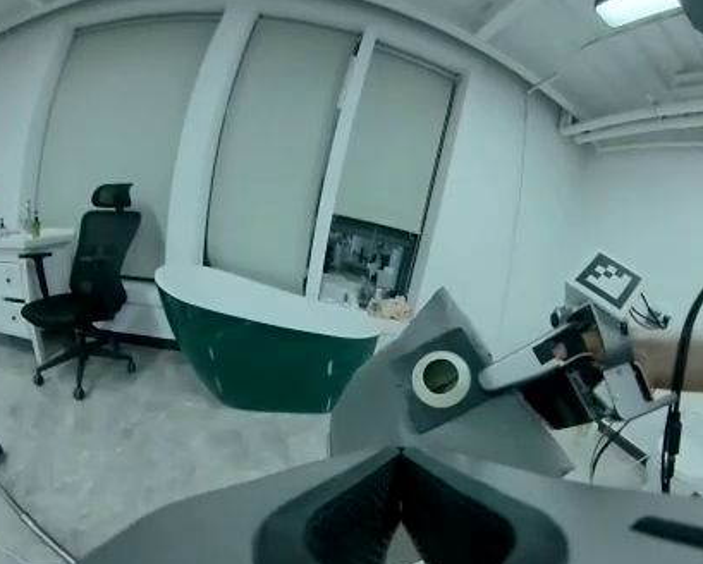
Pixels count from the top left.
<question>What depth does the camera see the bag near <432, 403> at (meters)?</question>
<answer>About 0.23 m.</answer>
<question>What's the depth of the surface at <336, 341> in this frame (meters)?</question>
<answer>Maybe 1.26 m.</answer>
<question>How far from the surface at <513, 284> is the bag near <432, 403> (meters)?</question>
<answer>Straight line: 2.36 m.</answer>
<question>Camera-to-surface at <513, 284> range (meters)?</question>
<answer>It's about 2.12 m away.</answer>
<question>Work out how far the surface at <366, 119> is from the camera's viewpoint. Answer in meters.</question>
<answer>1.90 m.</answer>
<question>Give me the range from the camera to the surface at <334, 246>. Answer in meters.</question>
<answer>2.09 m or so.</answer>
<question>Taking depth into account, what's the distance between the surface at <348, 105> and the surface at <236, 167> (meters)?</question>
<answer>The distance is about 0.91 m.</answer>
